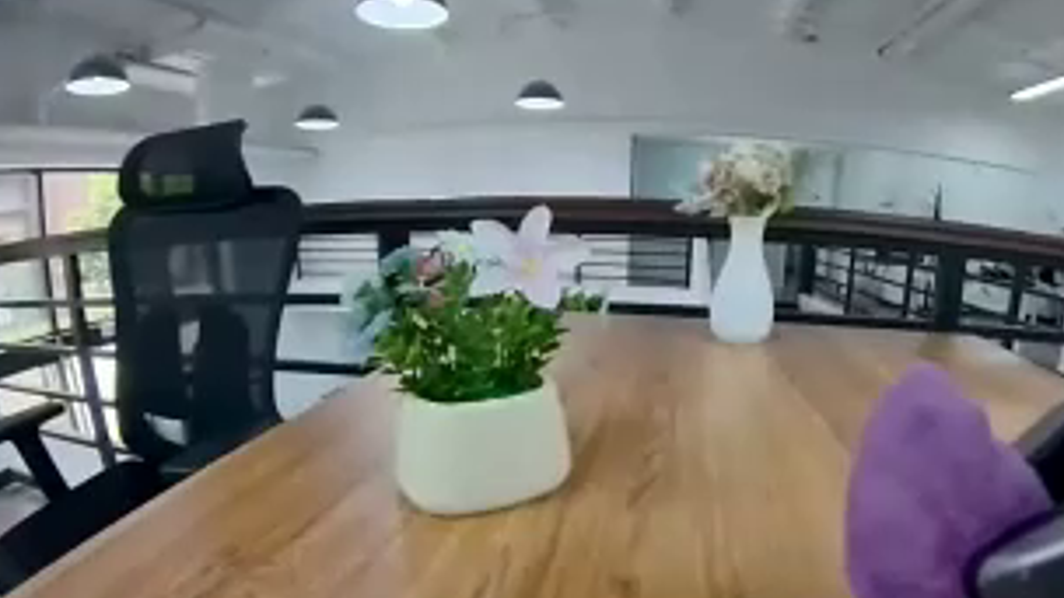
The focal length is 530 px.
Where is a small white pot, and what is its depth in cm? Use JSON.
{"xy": [502, 452], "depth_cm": 35.0}
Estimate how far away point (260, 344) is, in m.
0.927
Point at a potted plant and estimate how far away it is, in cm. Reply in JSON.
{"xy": [463, 316], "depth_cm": 32.4}
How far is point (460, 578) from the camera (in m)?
0.284
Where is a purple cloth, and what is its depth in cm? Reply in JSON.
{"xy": [936, 487], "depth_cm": 15.3}
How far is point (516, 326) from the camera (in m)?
0.341
